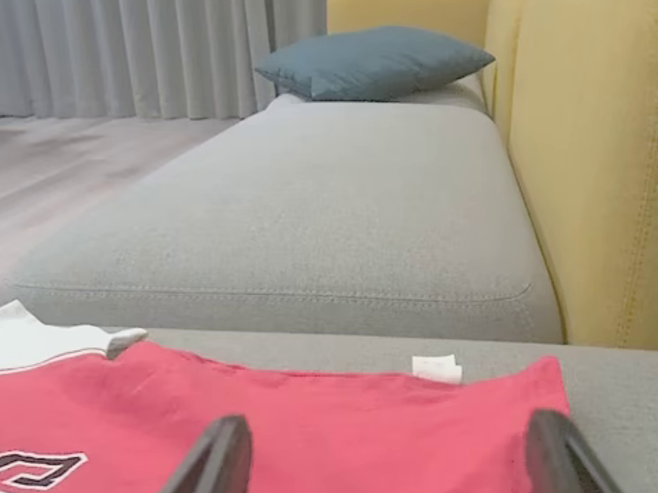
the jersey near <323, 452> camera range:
29cm
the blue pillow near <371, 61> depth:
171cm
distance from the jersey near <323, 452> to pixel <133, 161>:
277cm
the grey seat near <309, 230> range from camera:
71cm
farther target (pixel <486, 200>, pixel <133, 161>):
pixel <133, 161>
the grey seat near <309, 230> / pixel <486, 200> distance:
26cm
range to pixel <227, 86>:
389cm
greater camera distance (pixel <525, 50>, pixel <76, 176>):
pixel <76, 176>
